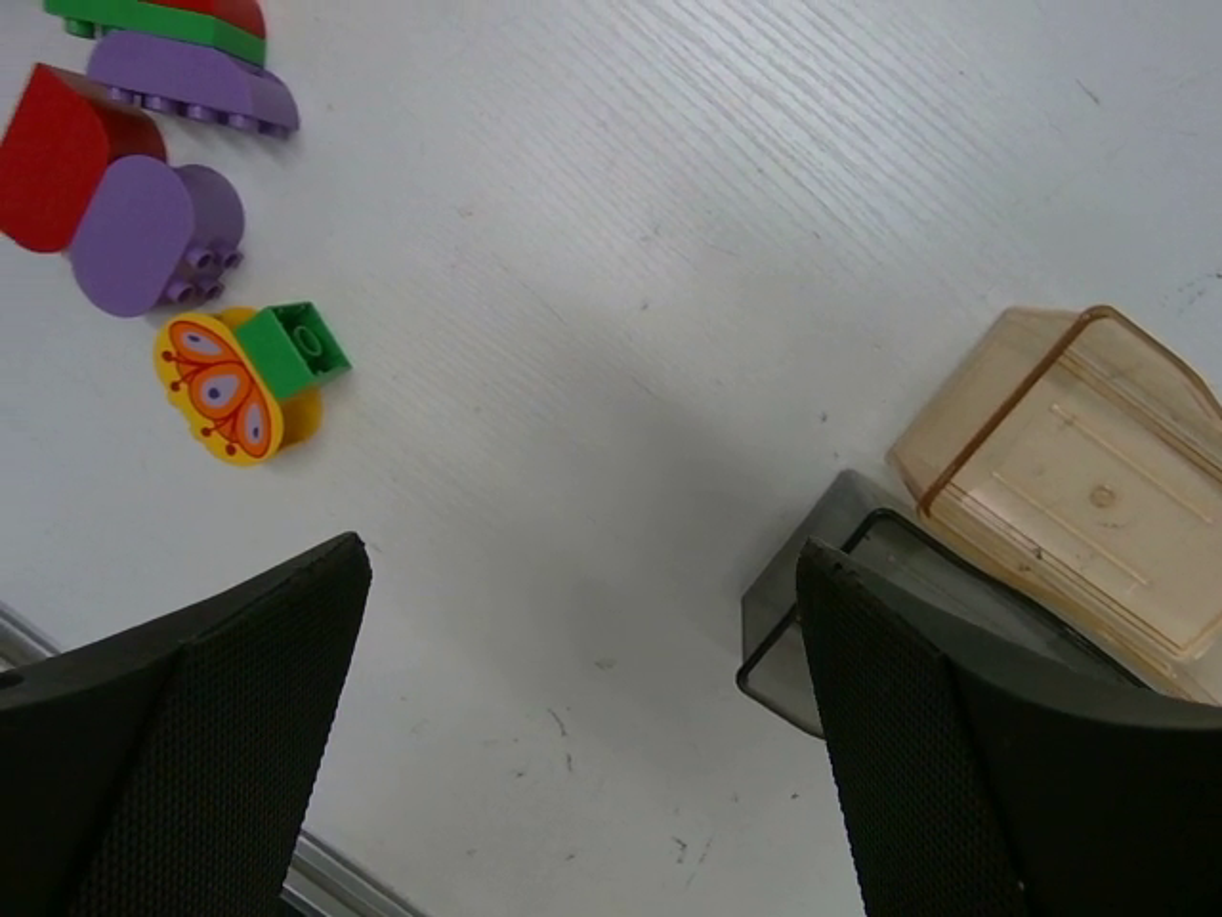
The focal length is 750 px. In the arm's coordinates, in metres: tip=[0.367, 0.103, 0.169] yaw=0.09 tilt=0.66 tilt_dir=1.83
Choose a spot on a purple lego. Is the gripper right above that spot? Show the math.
Purple lego: pixel (159, 234)
Spot straight below the gripper: (649, 417)
Error right in the picture: about -0.179 m
Error up in the picture: about 0.069 m
Picture right, in the arm's axes = (cos(yaw), sin(yaw)) = (cos(0.09), sin(0.09)) = (0.996, 0.090)
Picture up, in the arm's axes = (-sin(yaw), cos(yaw)) = (-0.090, 0.996)
Move = error right * picture right + error up * picture up = -0.179 * (0.996, 0.090) + 0.069 * (-0.090, 0.996) = (-0.184, 0.053) m
Goal = tip + move = (0.367, 0.103) + (-0.184, 0.053) = (0.183, 0.156) m
Length of the move = sqrt((-0.184)^2 + 0.053^2) = 0.191 m
Lined up (within 0.02 m)? 0.191 >= 0.02, so no
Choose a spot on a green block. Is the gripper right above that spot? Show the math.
Green block: pixel (291, 344)
Spot straight below the gripper: (649, 417)
Error right in the picture: about -0.133 m
Error up in the picture: about 0.029 m
Picture right, in the arm's axes = (cos(yaw), sin(yaw)) = (cos(0.09), sin(0.09)) = (0.996, 0.090)
Picture up, in the arm's axes = (-sin(yaw), cos(yaw)) = (-0.090, 0.996)
Move = error right * picture right + error up * picture up = -0.133 * (0.996, 0.090) + 0.029 * (-0.090, 0.996) = (-0.135, 0.017) m
Goal = tip + move = (0.367, 0.103) + (-0.135, 0.017) = (0.232, 0.120) m
Length of the move = sqrt((-0.135)^2 + 0.017^2) = 0.136 m
Lined up (within 0.02 m)? 0.136 >= 0.02, so no
